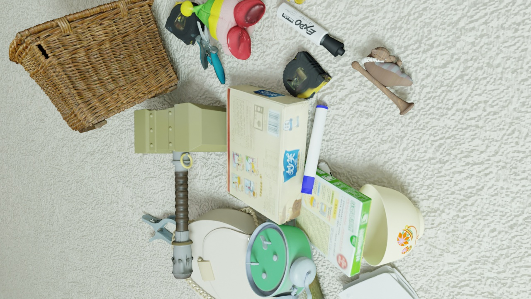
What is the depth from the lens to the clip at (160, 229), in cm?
93.8
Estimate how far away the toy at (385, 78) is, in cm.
52.7
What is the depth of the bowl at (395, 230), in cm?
56.3
